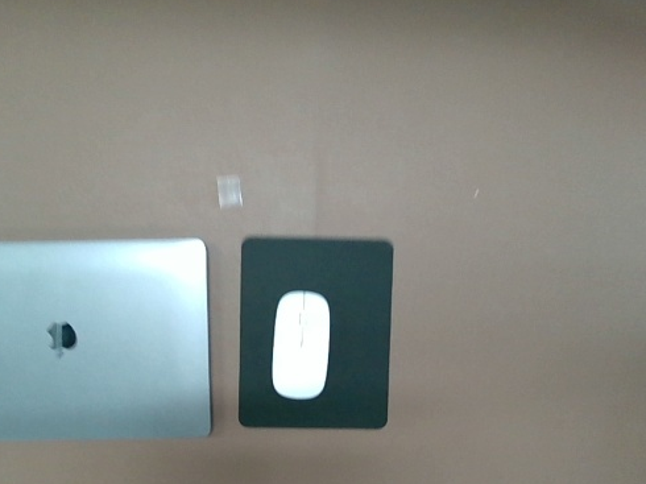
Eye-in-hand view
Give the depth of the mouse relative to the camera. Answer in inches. 21.8
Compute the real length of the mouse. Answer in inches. 4.6
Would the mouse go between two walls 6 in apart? yes
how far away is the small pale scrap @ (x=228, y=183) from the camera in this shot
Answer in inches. 21.3
